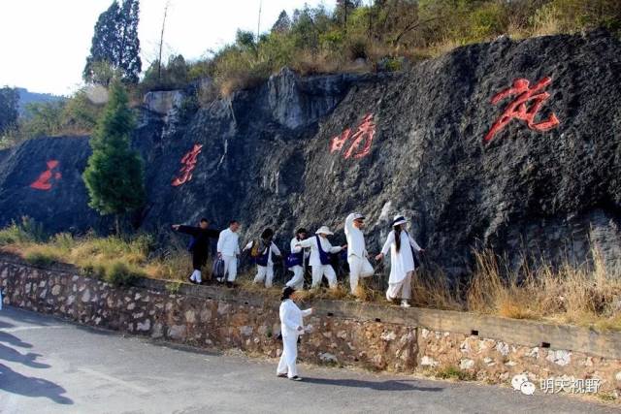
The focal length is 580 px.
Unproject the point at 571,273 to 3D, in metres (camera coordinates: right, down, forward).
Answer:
(3.37, 0.87, 7.55)

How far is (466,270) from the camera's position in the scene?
864 cm

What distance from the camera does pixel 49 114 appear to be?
69.8 ft

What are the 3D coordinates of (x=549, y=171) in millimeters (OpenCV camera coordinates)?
(3475, -522, 8484)

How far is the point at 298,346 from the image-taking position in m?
9.11

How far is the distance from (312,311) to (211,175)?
19.9 ft

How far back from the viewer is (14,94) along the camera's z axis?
103 ft

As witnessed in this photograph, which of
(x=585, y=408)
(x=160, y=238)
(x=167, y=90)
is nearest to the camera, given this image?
(x=585, y=408)

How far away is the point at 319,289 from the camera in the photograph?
9.33 metres

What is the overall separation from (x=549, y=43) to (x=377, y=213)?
156 inches

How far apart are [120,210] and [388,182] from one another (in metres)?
7.65

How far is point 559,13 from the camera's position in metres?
10.5

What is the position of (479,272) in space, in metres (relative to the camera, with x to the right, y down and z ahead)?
(2.45, 0.95, 8.44)

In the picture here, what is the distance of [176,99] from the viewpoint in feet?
56.5

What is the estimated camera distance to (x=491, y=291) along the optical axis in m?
8.03

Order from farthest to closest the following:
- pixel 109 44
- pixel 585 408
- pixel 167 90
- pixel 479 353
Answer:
pixel 109 44 → pixel 167 90 → pixel 479 353 → pixel 585 408

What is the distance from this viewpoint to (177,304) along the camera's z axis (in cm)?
1093

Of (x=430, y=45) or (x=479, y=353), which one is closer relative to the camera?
(x=479, y=353)

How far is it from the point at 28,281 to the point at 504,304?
1146 centimetres

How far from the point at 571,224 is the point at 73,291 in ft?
33.5

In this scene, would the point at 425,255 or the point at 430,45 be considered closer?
the point at 425,255

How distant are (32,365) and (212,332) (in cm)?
292

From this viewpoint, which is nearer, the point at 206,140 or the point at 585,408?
the point at 585,408
